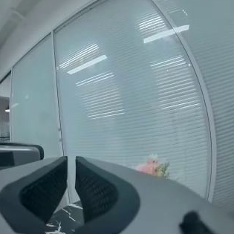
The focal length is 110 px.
the spot at (173, 107) z-depth = 73.1 cm
Euclidean distance the spot at (9, 81) to the spot at (105, 79) = 198.8 cm
the spot at (150, 37) depth estimate = 74.4 cm
the spot at (105, 79) distance from viewpoint = 83.8 cm
the spot at (9, 81) camera range = 136.1 cm
